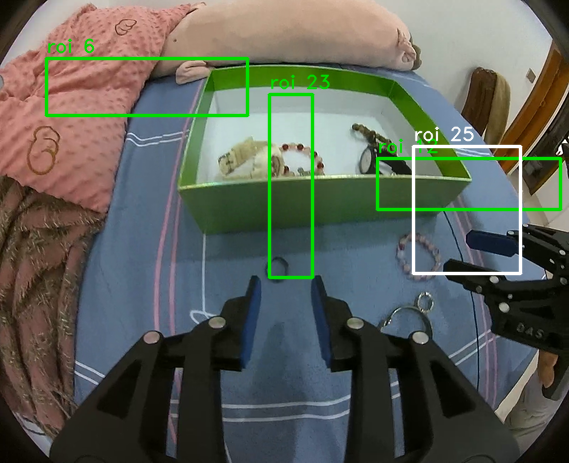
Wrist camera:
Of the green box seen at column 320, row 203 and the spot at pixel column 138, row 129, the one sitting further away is the spot at pixel column 138, row 129.
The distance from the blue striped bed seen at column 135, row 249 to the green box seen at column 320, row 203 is 18.1cm.
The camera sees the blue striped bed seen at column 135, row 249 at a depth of 18.1cm.
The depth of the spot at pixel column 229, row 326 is 7.7cm.
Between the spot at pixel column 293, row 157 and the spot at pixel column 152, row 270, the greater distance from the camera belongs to the spot at pixel column 293, row 157.
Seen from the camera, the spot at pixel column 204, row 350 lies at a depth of 6.1cm.
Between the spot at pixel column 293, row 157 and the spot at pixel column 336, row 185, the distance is 11.0cm.
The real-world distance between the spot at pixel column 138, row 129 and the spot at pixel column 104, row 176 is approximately 11.7cm.
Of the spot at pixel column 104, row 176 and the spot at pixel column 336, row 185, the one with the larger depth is the spot at pixel column 104, row 176.
